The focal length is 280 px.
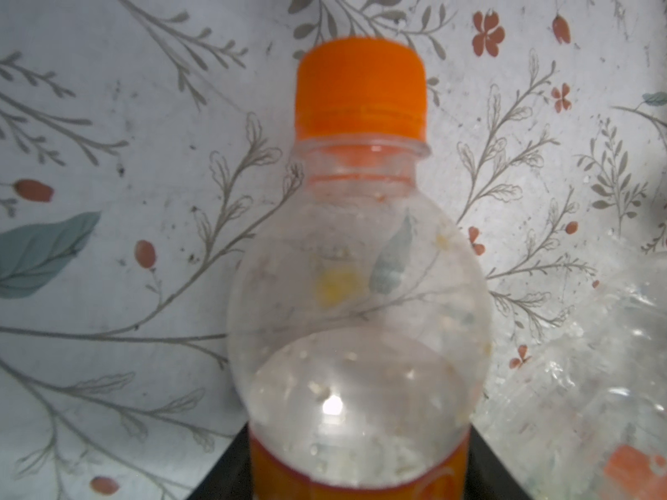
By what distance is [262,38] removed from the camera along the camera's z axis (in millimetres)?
93

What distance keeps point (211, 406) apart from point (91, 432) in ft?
0.11

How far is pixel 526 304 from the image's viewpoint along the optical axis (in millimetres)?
126

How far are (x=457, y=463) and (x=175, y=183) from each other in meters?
0.11

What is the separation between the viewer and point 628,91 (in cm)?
12.6

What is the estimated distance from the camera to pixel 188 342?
0.10 m

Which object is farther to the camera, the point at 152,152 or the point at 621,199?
the point at 621,199

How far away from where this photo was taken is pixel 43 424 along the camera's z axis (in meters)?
0.09

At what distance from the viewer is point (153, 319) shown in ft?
0.31

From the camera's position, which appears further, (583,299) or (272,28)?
(583,299)

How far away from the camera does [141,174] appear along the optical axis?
3.55 inches

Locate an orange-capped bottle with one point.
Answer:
(358, 303)

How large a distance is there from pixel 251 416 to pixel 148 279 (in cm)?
5.1

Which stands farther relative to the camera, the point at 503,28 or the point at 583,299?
the point at 583,299

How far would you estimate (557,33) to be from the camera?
0.377 ft

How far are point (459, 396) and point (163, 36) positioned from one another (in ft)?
0.47

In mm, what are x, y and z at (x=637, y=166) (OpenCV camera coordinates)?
(157, -40, 132)

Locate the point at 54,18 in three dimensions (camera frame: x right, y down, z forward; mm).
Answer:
(-75, -58, 82)
